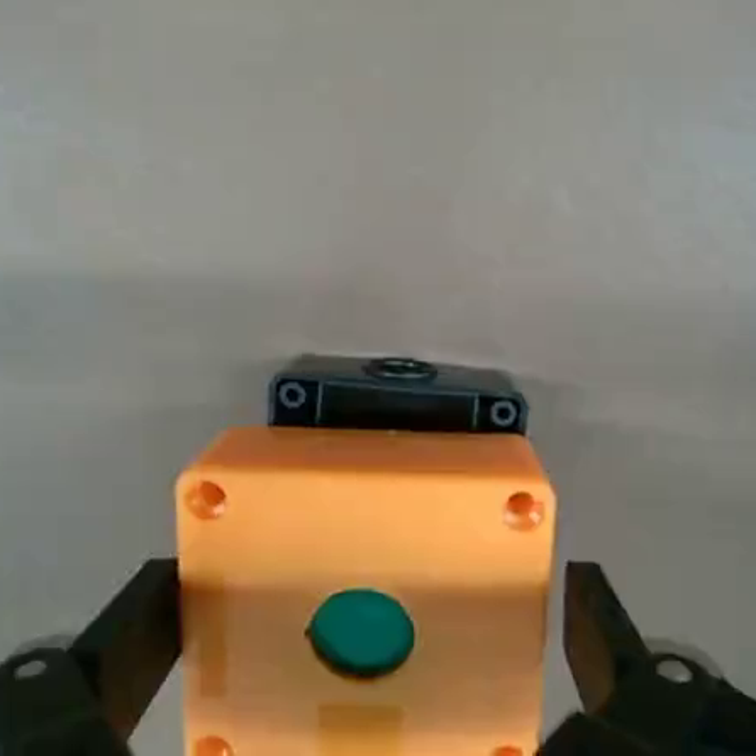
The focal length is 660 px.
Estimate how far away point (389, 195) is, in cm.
19.7
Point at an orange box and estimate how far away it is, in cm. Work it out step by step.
Location: (295, 517)
Opposite edges: (182, 591), (546, 591)
Apparent size = 546 - 182 = 364 px
True size ≈ 7.3 cm
Distance = focal length * true size / apparent size = 660 * 7.3 / 364 = 13.2 cm
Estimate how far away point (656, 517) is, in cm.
21.1
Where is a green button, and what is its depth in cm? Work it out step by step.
Location: (360, 629)
Opposite edges: (327, 599), (396, 667)
Apparent size = sqrt((396 - 327)^2 + (667 - 599)^2) = 97 px
True size ≈ 1.9 cm
Distance = focal length * true size / apparent size = 660 * 1.9 / 97 = 12.9 cm
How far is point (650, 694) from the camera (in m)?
0.091
